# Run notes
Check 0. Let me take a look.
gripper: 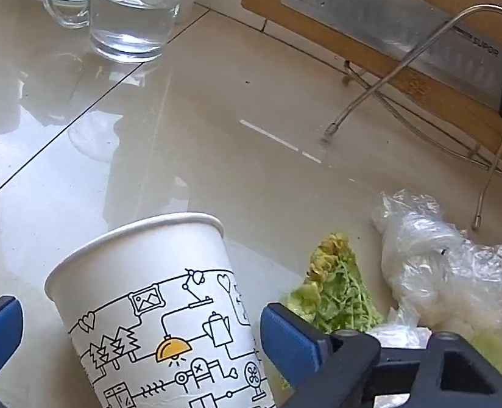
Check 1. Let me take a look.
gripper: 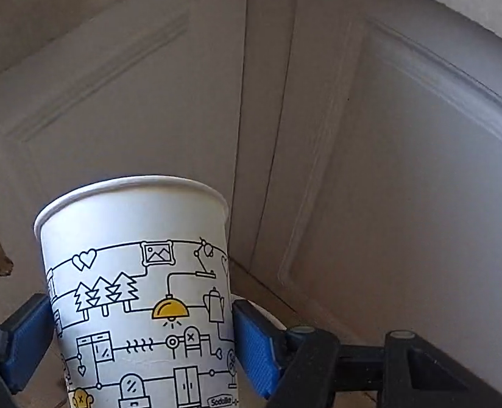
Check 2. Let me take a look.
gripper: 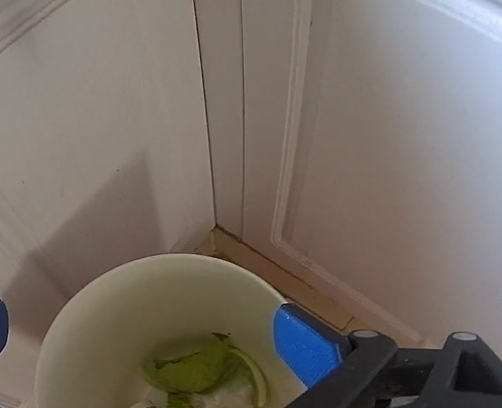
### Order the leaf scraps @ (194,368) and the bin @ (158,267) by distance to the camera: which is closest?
bin

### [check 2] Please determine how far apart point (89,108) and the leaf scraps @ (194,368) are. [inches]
13.7

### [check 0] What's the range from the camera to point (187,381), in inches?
5.0

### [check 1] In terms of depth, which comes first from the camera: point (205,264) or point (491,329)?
point (205,264)

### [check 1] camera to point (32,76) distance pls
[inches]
11.1

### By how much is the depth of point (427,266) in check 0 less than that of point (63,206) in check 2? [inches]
7.3

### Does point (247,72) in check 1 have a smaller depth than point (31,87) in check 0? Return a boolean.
False

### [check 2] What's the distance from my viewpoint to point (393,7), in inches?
12.9

